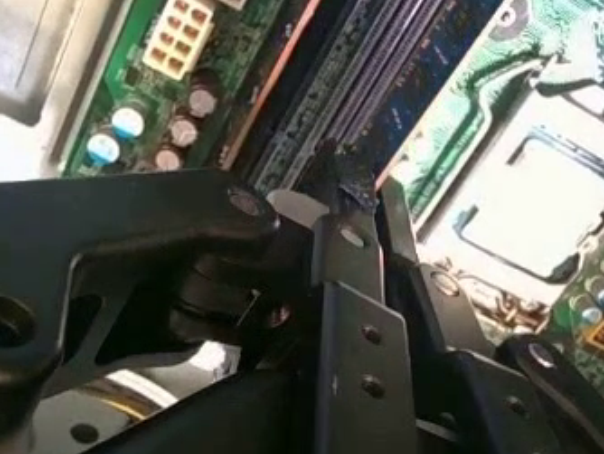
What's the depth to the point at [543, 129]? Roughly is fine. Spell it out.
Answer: One hundred eighty-three millimetres
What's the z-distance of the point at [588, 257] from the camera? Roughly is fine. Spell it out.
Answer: Two hundred millimetres
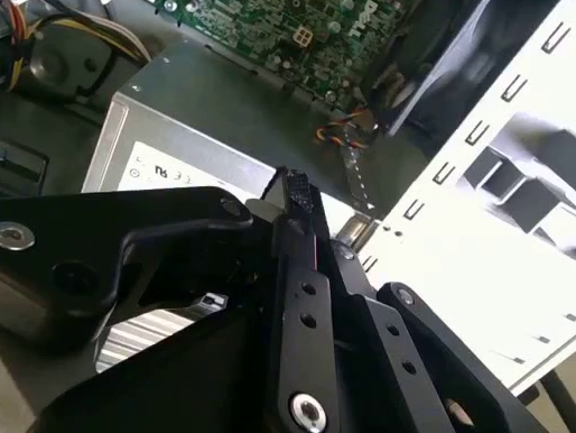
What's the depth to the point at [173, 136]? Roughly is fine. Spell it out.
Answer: Two hundred nine millimetres
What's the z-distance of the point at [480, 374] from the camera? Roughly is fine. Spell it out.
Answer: Ninety-six millimetres
